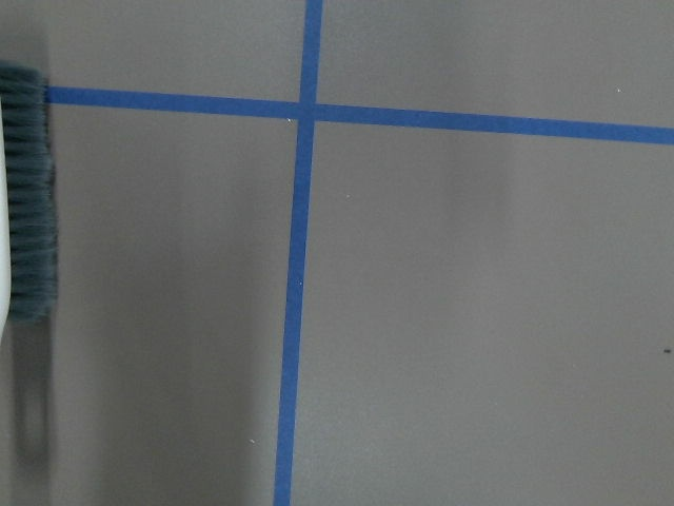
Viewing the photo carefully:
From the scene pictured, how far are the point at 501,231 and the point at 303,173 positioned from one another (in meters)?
0.125

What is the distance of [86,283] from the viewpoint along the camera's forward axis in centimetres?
29.2

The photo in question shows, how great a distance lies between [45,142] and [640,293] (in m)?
0.368

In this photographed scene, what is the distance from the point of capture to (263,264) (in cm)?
29.3

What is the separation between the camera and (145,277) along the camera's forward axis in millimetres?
292

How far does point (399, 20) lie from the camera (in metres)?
0.290

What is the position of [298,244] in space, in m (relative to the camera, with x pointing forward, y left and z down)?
(0.294, 0.024, -0.004)

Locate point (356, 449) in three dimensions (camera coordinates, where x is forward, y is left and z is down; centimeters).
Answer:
(29.8, -1.1, 12.1)

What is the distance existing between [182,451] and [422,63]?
0.275 metres

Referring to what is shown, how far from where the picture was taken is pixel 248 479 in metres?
0.297

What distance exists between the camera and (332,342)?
0.296 metres

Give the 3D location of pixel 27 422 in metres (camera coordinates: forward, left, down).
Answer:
(0.293, 0.188, 0.103)

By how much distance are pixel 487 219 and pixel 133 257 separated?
0.214 metres

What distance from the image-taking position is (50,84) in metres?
0.288

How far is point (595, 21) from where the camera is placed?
293 mm

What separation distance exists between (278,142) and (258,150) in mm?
13

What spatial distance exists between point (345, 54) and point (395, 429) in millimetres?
229

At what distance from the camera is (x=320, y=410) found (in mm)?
297
